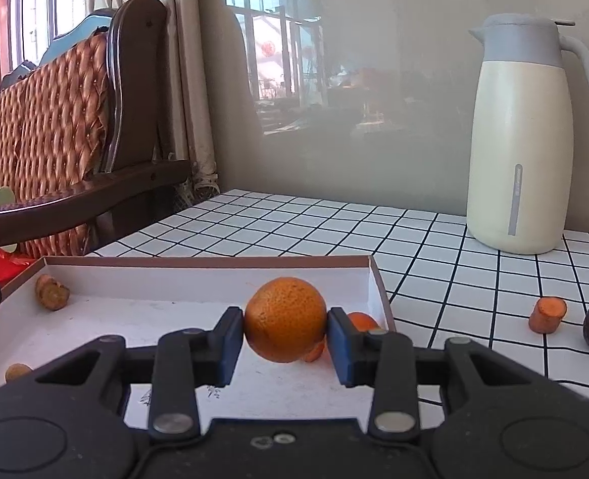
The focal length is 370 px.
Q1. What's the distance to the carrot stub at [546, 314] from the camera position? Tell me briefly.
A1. Somewhere near 23.9 cm.

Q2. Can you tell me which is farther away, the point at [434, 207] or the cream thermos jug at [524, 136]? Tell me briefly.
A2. Farther: the point at [434, 207]

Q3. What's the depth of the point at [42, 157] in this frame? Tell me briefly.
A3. Looks like 69.7 cm.

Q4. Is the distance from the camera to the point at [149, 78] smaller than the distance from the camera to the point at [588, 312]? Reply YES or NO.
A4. NO

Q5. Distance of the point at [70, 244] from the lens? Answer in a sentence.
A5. It's 63.4 cm away.

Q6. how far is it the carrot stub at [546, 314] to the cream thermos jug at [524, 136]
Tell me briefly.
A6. Roughly 19.4 cm.

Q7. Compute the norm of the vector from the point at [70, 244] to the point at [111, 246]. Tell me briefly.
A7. Just about 24.8 cm.

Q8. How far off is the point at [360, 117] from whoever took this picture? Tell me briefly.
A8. Approximately 56.2 cm.

